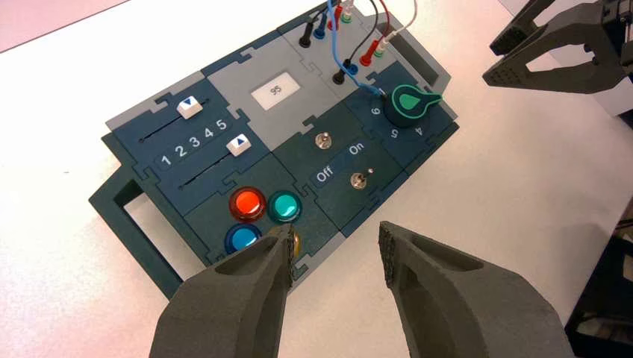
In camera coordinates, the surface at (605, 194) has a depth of 52.7 cm.
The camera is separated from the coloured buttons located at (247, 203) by 28.1 cm.
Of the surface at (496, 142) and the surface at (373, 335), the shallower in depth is the surface at (373, 335).
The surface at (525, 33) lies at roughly 24.6 cm from the camera.
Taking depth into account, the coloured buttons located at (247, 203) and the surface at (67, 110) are 24.7 cm apart.
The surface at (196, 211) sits 27.6 cm from the camera.
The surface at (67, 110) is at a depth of 35.4 cm.
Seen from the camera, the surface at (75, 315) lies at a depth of 30.3 cm.
